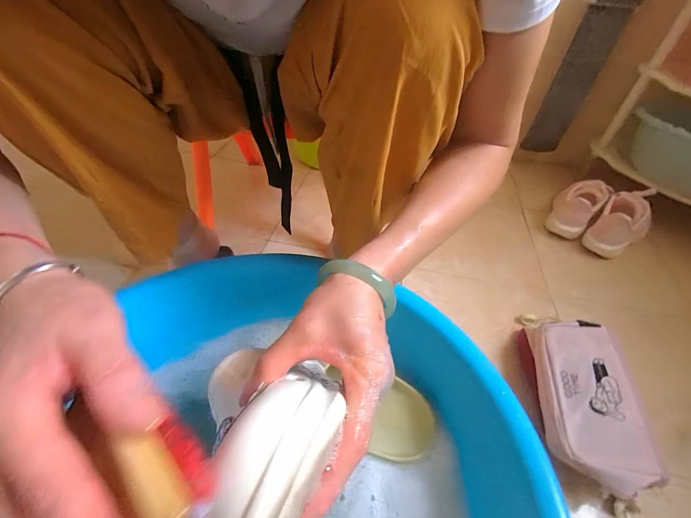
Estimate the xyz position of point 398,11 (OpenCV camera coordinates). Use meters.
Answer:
(0.031, -0.143, 0.182)

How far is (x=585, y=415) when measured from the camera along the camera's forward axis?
1.358ft

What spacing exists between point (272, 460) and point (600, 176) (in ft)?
3.586

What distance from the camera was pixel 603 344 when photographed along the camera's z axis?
467mm

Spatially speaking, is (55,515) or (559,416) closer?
(55,515)

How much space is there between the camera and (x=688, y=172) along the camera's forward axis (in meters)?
0.703

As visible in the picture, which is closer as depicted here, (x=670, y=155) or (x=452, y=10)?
(x=452, y=10)

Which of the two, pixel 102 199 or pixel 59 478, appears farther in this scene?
pixel 102 199

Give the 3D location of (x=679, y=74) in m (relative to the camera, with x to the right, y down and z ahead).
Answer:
(0.752, -0.415, 0.710)

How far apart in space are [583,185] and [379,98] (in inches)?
30.09

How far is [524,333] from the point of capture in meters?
0.542

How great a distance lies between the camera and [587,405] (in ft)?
1.380

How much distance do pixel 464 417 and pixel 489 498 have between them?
0.069 metres

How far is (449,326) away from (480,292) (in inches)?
13.03

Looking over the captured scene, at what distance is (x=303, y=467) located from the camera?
0.140 m

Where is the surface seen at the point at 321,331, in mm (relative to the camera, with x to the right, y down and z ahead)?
(-16, 47, 205)

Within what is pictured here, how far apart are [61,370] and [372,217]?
24.9cm

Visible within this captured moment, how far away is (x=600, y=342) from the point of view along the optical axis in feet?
1.543

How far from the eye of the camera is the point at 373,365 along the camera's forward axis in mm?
194

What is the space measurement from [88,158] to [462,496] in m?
0.466

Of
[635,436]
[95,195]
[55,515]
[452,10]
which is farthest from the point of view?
[635,436]

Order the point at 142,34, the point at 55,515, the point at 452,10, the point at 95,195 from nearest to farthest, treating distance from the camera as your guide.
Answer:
the point at 55,515, the point at 452,10, the point at 142,34, the point at 95,195

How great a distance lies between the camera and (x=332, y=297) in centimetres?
21.7
